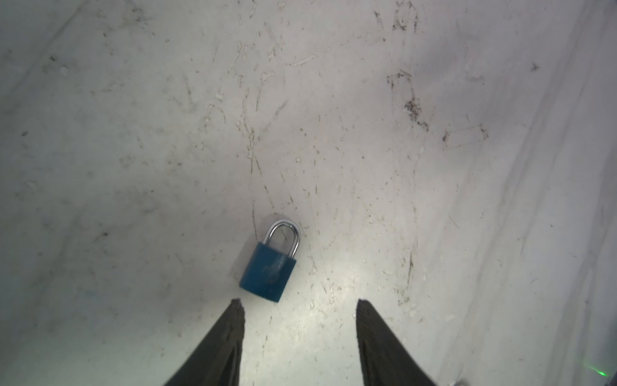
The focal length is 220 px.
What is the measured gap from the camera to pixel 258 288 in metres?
0.118

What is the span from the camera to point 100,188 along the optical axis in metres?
0.109

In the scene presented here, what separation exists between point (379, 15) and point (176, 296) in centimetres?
22.0

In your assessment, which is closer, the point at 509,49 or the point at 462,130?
the point at 462,130

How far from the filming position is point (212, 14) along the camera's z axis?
5.05 inches

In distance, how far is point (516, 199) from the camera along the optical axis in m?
0.196

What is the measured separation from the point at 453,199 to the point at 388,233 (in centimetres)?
6.6

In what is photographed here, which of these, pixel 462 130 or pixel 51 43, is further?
pixel 462 130

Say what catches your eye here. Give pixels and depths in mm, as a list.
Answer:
- blue lock (268, 267): 120 mm

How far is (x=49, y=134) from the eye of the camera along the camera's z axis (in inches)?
4.11

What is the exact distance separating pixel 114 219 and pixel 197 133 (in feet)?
0.191

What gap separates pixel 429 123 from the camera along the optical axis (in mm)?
171

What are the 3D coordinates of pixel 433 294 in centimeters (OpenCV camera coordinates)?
(9.9, 7.4, 16.5)

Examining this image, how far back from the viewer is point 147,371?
0.111m

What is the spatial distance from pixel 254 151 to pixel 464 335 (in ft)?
0.681

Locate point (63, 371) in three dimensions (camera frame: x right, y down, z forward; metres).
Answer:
(-0.113, 0.080, 0.102)

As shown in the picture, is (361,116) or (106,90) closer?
(106,90)

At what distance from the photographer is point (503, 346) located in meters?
0.183
